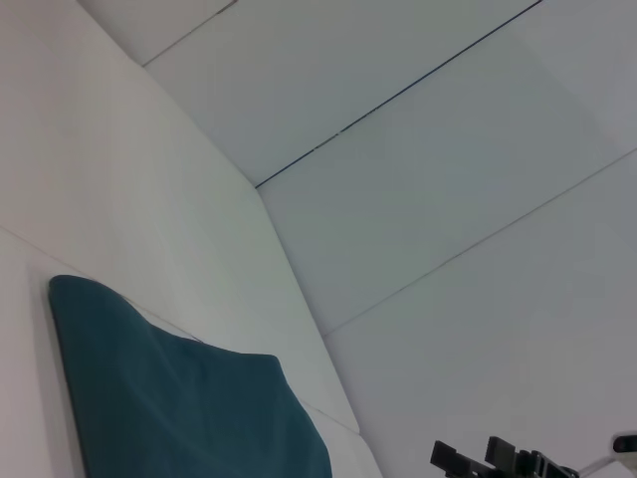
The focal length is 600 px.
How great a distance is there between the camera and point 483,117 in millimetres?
1166

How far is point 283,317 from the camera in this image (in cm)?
93.6

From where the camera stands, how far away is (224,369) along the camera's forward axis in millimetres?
611

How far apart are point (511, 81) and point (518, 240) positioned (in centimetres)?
33.2

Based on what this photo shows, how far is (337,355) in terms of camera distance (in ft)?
3.571

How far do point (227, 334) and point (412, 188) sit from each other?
1.977 ft

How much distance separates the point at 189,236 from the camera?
2.460 feet

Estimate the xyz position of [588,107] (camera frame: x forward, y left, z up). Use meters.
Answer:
(1.090, -0.492, 0.242)

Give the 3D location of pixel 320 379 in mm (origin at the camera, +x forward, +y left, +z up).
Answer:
(934, -14, -211)

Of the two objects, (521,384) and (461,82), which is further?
(461,82)

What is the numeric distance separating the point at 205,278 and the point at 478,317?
50.9cm

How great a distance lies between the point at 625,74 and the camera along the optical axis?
1.087 meters

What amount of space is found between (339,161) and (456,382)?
1.681 ft

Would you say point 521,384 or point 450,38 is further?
point 450,38

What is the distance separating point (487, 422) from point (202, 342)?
0.538 meters

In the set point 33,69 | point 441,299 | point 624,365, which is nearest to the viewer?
point 33,69

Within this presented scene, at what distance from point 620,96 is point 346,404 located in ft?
2.354

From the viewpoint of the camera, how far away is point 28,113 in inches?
21.52

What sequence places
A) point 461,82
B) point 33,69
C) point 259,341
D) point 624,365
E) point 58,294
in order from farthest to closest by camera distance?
1. point 461,82
2. point 624,365
3. point 259,341
4. point 33,69
5. point 58,294

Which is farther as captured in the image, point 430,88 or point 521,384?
point 430,88

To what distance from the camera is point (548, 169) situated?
1.074 meters

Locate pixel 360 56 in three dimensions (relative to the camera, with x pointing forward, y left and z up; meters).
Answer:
(1.144, -0.092, 0.351)

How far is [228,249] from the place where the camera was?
87.4 centimetres
